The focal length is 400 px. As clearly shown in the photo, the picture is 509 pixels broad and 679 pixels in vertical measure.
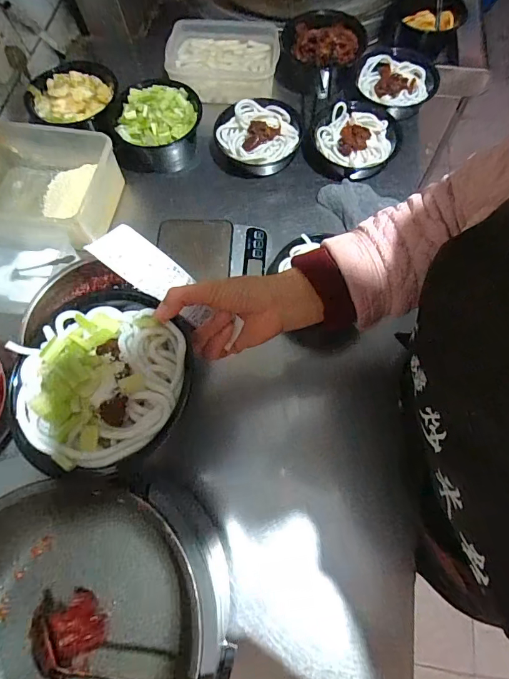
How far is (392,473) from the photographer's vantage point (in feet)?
2.005

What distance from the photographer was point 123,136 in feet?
2.359

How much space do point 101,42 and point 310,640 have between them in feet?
4.261

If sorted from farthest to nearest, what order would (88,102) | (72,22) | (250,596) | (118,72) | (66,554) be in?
(118,72)
(72,22)
(88,102)
(250,596)
(66,554)

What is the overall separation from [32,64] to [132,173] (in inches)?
12.27

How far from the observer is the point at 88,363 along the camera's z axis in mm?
358

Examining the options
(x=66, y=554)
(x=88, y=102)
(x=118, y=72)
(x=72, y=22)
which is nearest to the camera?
(x=66, y=554)

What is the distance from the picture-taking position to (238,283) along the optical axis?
1.275 ft

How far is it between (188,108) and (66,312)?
53.6cm

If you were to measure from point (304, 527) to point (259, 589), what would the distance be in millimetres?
95

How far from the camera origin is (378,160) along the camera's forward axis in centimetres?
73.5

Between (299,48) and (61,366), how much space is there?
82.0cm

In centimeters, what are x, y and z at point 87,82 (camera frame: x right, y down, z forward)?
(-32.1, -49.6, 74.8)

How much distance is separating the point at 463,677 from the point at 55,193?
1.640 metres

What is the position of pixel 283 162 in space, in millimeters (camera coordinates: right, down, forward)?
(57, -349, 765)

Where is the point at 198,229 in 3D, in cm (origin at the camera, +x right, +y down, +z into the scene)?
(-9.7, -19.5, 70.0)

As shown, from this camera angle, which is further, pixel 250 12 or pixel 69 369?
pixel 250 12

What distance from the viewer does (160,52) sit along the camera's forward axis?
1.004 m

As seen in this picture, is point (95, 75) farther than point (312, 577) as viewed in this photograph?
Yes

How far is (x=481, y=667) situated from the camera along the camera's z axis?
4.018 feet

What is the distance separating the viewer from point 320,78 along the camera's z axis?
80.7 centimetres

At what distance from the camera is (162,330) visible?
381 millimetres

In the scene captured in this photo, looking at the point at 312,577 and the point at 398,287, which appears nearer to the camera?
the point at 398,287
